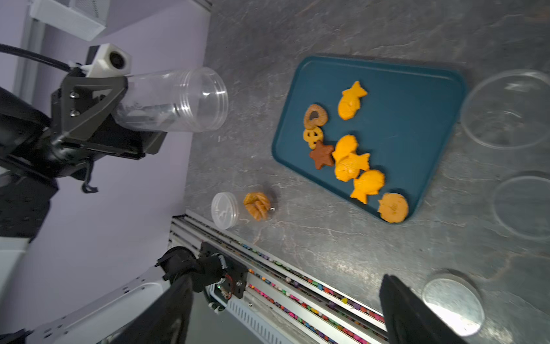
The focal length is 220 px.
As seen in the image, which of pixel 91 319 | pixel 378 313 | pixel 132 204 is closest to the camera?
pixel 378 313

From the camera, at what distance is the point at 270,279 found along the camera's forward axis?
1.612 feet

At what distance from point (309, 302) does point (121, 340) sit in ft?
1.363

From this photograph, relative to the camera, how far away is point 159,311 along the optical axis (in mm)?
80

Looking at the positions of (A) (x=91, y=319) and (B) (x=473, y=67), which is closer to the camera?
(B) (x=473, y=67)

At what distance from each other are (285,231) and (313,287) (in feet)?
0.369

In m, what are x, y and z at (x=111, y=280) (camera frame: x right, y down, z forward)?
(-0.503, 0.313, 0.717)

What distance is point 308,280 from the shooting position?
1.466 feet

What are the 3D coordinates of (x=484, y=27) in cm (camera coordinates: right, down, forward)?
(28.3, -18.1, 27.4)

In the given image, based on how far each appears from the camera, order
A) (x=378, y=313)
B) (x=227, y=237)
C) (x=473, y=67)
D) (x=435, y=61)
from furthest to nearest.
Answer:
(x=227, y=237) → (x=378, y=313) → (x=435, y=61) → (x=473, y=67)

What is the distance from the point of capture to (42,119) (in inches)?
10.71

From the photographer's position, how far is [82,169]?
29.3cm

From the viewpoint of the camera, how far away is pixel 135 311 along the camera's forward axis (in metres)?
0.429

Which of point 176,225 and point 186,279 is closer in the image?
point 186,279

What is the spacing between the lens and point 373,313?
356 millimetres

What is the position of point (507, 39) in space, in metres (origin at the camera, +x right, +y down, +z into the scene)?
(0.297, -0.157, 0.258)

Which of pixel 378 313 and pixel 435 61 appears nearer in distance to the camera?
pixel 435 61

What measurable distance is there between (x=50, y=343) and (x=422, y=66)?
67.3 centimetres

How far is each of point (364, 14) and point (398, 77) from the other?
143mm

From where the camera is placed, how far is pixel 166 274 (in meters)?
0.476

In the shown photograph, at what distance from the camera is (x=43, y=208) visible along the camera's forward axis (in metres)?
0.279

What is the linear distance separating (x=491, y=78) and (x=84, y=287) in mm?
1016

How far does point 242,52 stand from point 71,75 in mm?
444
